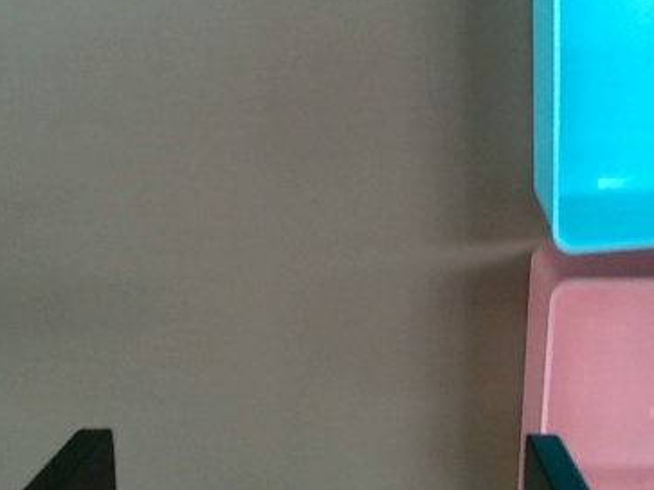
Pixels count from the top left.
Question: Along the viewing direction, how far away is the spot at (85, 462)?
(A) 6 in
(B) 4 in
Answer: (A)

Question: Along the viewing direction, how far away is the spot at (184, 29)?
(A) 19 in
(B) 29 in
(C) 44 in
(D) 68 in
Answer: (A)

Question: Along the viewing direction, how far away is the spot at (290, 197)?
(A) 3 in
(B) 10 in
(C) 21 in
(D) 5 in
Answer: (C)

Question: Along the viewing direction, how far away is the spot at (433, 312)?
(A) 43 in
(B) 22 in
Answer: (B)

Question: Along the viewing direction, how far away is the spot at (635, 136)?
(A) 46 in
(B) 19 in
(C) 30 in
Answer: (B)

Question: Along the viewing direction, how far away is the spot at (242, 155)?
(A) 20 in
(B) 12 in
Answer: (A)

Question: how far between the spot at (85, 462) and the spot at (348, 42)
(A) 30 in
(B) 15 in
Answer: (B)

